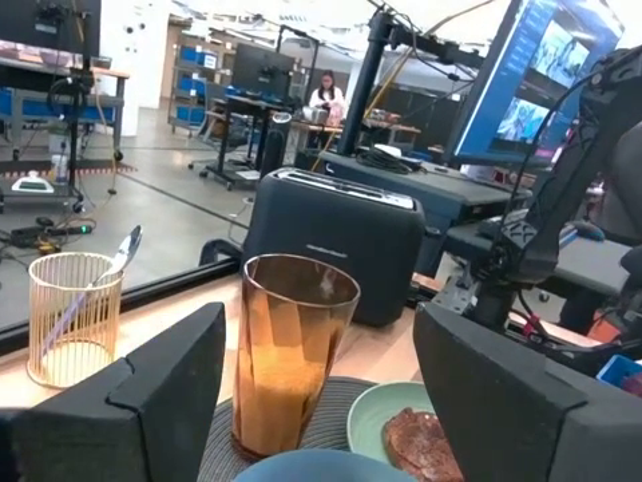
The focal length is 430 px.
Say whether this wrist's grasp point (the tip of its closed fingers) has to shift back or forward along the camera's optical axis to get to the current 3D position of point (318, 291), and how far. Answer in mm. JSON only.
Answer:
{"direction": "forward", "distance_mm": 254}

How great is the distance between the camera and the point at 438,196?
3.531ft

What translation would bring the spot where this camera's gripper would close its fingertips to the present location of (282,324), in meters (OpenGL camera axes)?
(-0.027, -0.037, -0.188)

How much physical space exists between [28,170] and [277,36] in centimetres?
313.5

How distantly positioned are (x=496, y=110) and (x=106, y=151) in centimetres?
471.2

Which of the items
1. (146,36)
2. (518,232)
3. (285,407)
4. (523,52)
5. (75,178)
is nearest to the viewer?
(285,407)

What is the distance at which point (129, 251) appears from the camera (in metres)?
0.389

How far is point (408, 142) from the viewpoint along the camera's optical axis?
4794 millimetres

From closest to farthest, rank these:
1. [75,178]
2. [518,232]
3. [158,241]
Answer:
[518,232], [158,241], [75,178]

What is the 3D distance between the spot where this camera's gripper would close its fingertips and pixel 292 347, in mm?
204

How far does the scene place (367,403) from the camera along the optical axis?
0.419 meters

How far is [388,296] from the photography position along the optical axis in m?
0.601

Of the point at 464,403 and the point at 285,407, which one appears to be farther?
the point at 285,407

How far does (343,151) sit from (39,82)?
8.551 feet

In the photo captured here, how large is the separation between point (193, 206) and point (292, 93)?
178.8cm

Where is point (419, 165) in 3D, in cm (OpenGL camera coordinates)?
(28.5, 22.2, -130.7)

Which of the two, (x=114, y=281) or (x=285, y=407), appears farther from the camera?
(x=114, y=281)

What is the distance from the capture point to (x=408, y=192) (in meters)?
1.111

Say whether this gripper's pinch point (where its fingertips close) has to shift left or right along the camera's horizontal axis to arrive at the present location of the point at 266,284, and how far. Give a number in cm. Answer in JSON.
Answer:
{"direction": "left", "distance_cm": 4.5}

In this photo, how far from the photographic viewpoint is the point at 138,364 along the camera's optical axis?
0.226ft

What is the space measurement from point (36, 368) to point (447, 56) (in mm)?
1236

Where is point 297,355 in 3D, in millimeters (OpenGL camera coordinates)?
(-17, -82, -309)

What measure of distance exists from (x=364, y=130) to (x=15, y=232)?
2416mm

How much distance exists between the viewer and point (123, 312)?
1.652 feet

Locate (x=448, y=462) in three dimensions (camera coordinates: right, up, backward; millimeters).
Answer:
(108, -189, -377)

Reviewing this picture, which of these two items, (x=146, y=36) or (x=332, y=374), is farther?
(x=146, y=36)

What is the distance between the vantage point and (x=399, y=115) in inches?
187.07
